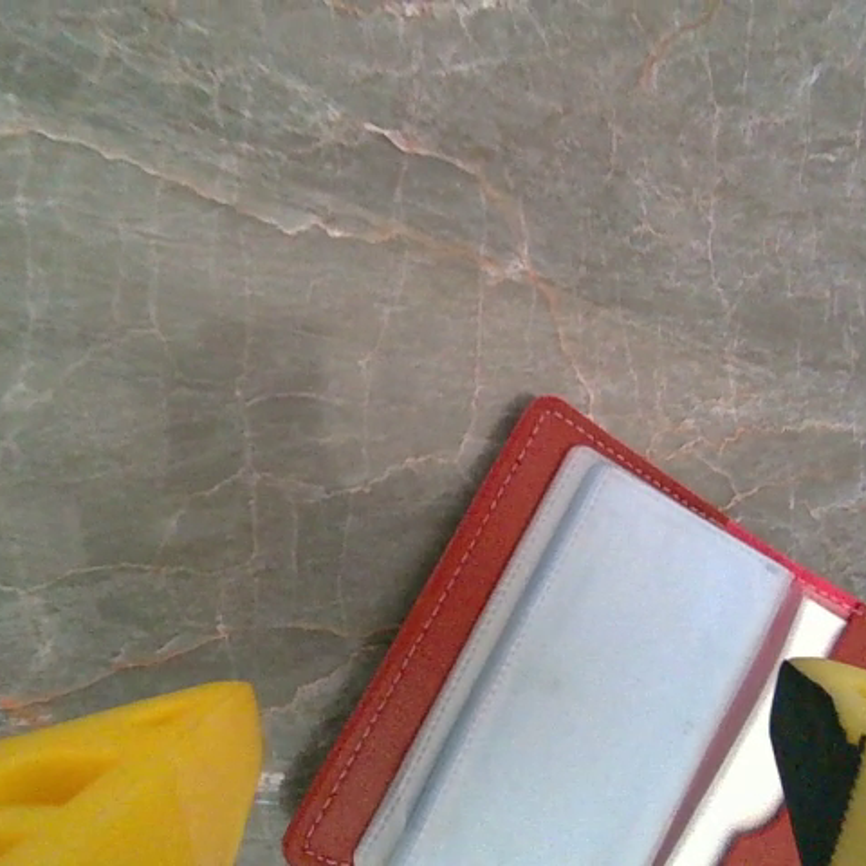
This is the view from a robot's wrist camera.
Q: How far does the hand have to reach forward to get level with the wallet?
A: Roughly 3.8 cm ahead of the tips.
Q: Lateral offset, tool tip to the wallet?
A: It comes to 1.0 cm to the right.
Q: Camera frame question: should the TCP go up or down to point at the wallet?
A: Down, in its own frame.
